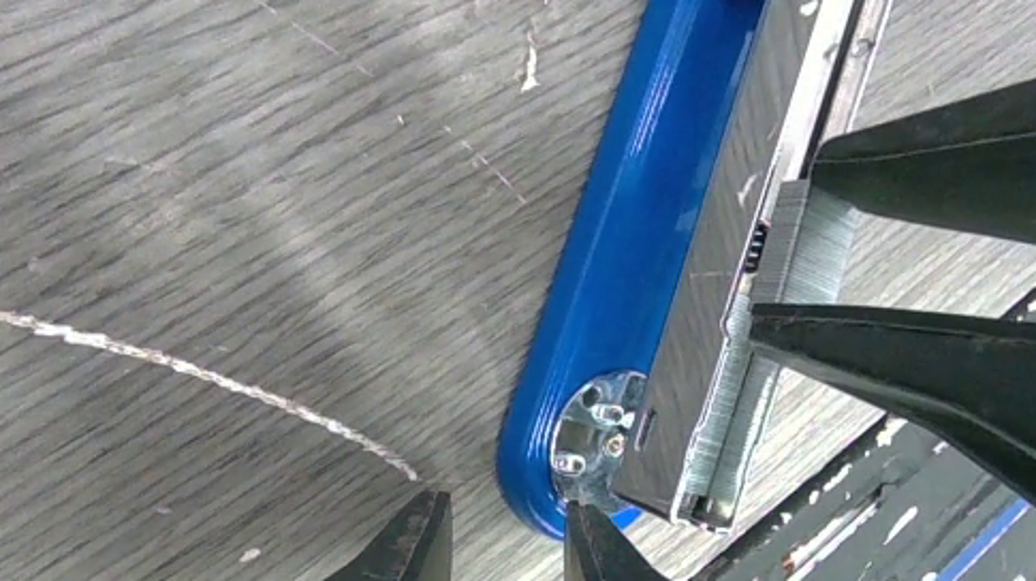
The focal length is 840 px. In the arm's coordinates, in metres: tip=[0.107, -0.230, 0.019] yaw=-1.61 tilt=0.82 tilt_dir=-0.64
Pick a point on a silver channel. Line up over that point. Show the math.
Silver channel: pixel (825, 13)
Where the gripper would land: (478, 498)
Error right in the picture ≈ 0.045 m
Error up in the picture ≈ 0.084 m
Picture right, in the arm's axes = (cos(yaw), sin(yaw)) = (cos(-1.61), sin(-1.61)) = (-0.039, -0.999)
Picture up, in the arm's axes = (-sin(yaw), cos(yaw)) = (0.999, -0.039)
Move = error right × picture right + error up × picture up = 0.045 × (-0.039, -0.999) + 0.084 × (0.999, -0.039) = (0.082, -0.048) m
Target = tip + move = (0.107, -0.230) + (0.082, -0.048) = (0.189, -0.278) m
Distance to move = √(0.082² + (-0.048)²) = 0.095 m
Lined up to begin with (within 0.02 m)? 0.095 ≥ 0.02, so no
